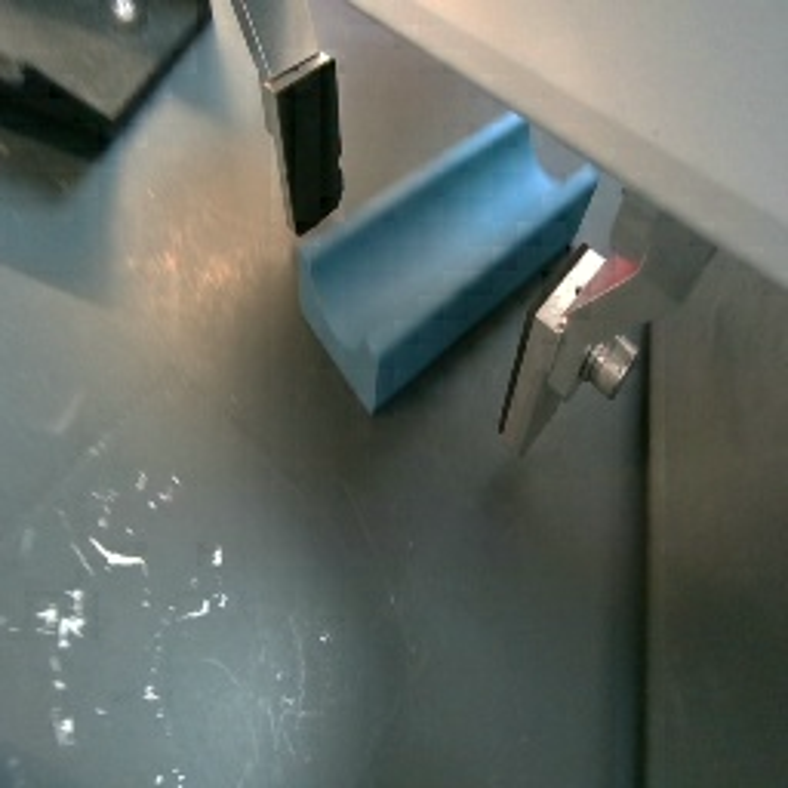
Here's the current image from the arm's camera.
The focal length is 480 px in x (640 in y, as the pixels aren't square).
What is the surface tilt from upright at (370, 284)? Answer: 78 degrees
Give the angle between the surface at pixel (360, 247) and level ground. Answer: 50 degrees
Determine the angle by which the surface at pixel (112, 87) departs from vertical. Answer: 89 degrees
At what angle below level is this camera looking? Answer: 57 degrees
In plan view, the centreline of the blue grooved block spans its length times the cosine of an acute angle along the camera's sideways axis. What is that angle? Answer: 39 degrees
